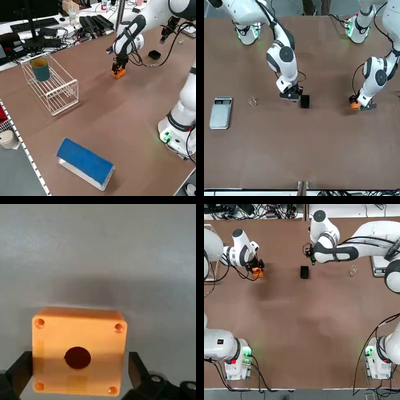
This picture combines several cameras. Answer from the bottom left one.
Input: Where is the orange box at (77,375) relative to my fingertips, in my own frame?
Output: About 0.2 centimetres left, 1.0 centimetres down and 1.8 centimetres back.
